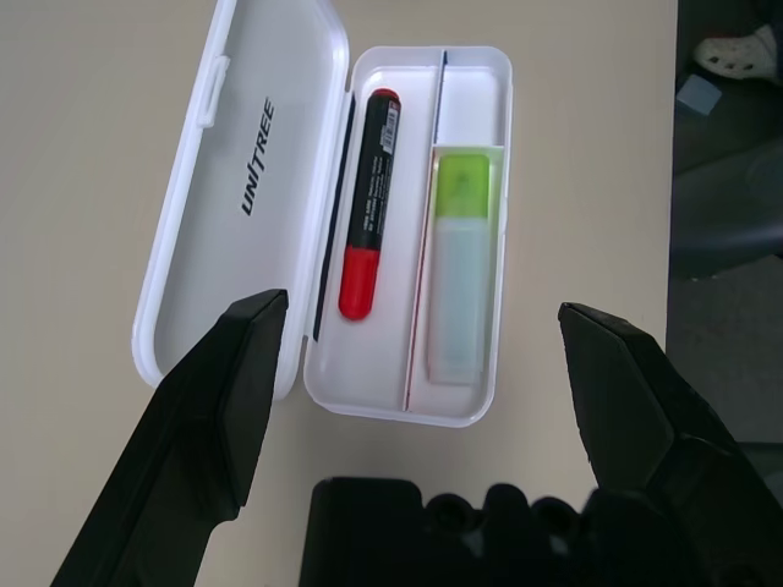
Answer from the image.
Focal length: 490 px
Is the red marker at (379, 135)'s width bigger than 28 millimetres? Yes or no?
No.
